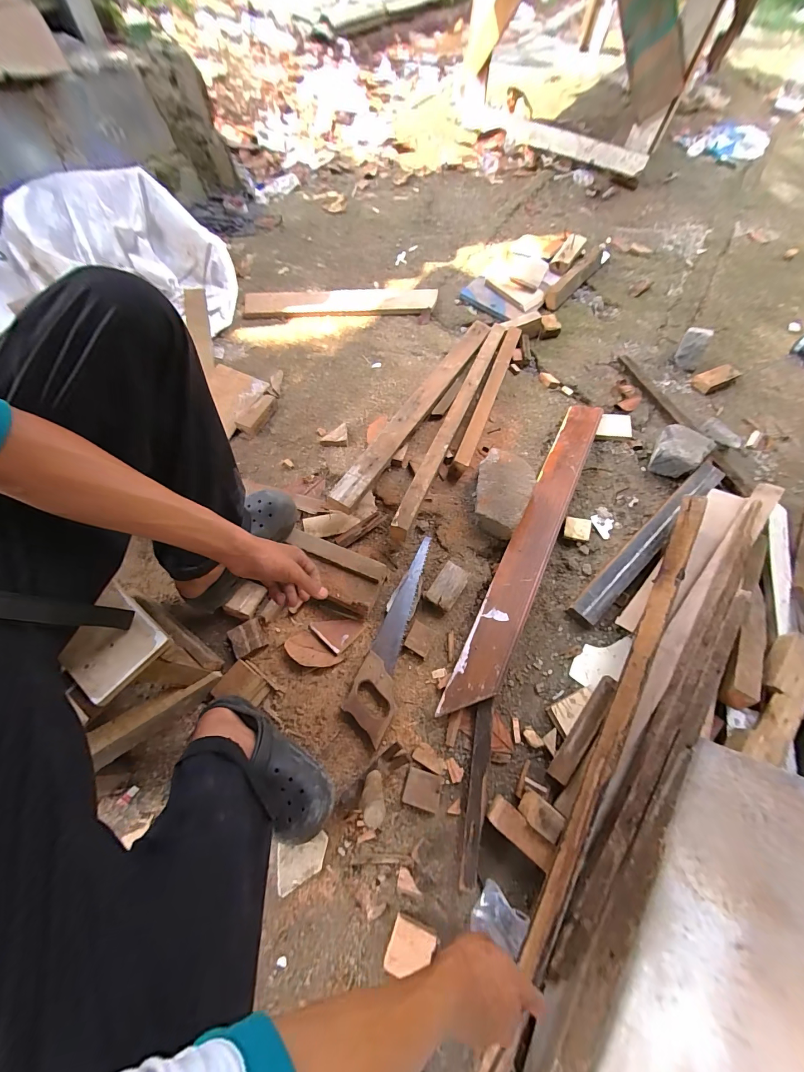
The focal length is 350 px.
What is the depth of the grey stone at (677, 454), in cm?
91.5
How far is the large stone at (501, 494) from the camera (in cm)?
84.4
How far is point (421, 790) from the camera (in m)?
0.593
